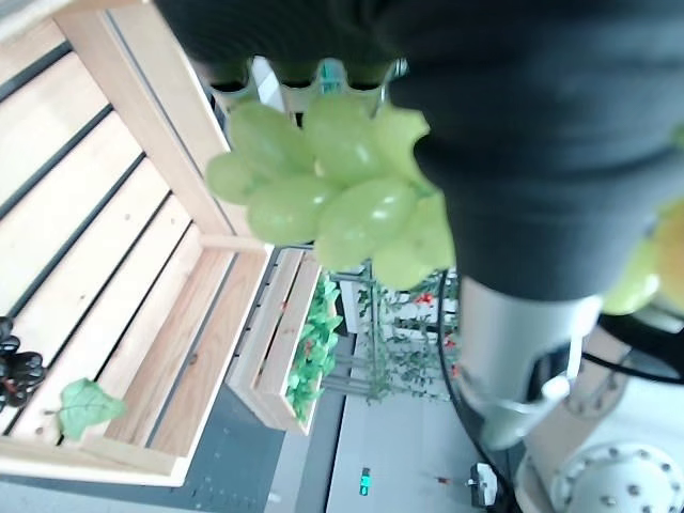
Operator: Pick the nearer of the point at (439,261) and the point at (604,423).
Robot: the point at (439,261)
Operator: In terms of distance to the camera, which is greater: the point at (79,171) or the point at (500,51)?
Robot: the point at (79,171)
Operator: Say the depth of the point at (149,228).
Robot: 395 mm
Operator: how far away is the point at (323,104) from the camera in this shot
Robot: 100 mm
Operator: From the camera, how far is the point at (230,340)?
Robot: 422 mm
